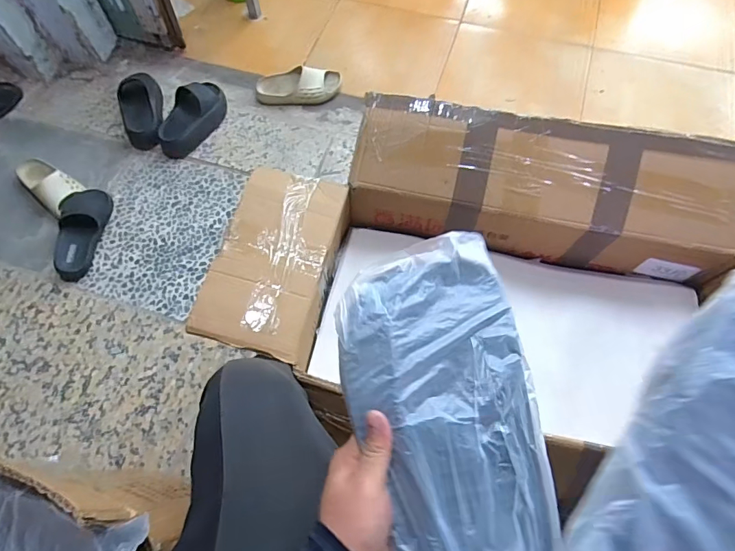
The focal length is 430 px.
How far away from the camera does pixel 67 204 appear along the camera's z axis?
3.315ft

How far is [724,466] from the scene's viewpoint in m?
0.271

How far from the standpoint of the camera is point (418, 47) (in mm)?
1241

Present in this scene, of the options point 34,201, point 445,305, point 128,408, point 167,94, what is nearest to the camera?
point 445,305

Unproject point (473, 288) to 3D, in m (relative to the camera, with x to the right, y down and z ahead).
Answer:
(0.091, 0.011, 0.373)

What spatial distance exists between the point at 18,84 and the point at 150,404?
1055 millimetres

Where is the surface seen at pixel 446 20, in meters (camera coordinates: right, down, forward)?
(0.228, -0.741, 1.267)

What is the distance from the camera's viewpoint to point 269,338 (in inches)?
22.52

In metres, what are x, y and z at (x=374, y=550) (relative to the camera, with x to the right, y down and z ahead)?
(0.005, 0.191, 0.297)

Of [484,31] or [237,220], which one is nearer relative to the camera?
[237,220]

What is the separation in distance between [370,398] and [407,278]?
10.4 cm

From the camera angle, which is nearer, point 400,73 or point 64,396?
point 64,396

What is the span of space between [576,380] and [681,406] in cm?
42.4

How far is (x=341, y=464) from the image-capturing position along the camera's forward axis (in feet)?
1.091

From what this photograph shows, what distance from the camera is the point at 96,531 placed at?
0.364 metres

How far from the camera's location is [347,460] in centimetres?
33.4

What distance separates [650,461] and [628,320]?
0.456 metres

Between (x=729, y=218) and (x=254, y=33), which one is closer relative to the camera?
(x=729, y=218)

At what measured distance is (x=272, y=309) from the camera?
1.936 feet

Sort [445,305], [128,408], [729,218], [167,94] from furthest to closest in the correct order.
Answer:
[167,94]
[128,408]
[729,218]
[445,305]

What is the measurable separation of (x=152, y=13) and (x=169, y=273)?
73.8 centimetres

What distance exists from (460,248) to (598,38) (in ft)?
4.029

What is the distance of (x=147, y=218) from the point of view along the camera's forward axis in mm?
1059
